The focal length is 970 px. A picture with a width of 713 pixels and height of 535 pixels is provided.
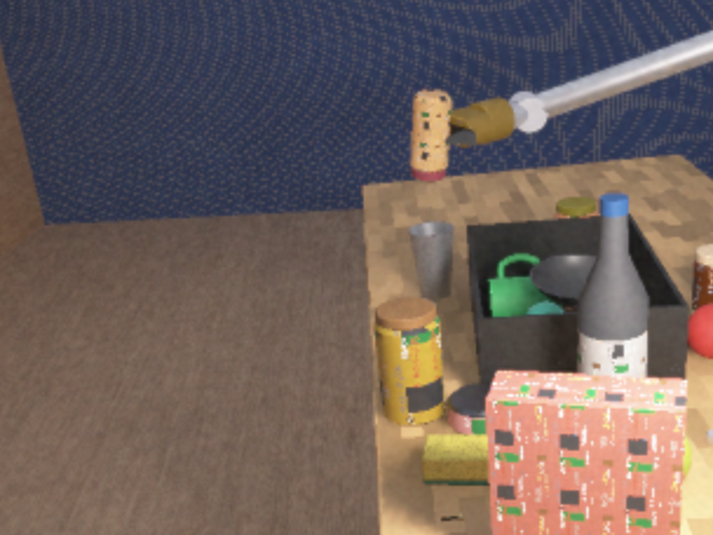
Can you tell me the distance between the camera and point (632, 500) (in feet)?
2.852

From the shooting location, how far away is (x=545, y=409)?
33.98 inches

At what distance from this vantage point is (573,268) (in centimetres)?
141.4

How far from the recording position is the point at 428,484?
108.5 centimetres

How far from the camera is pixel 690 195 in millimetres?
1979

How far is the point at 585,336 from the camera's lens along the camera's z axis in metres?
1.066

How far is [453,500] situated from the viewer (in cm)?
105.1

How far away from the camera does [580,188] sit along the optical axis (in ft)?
6.893
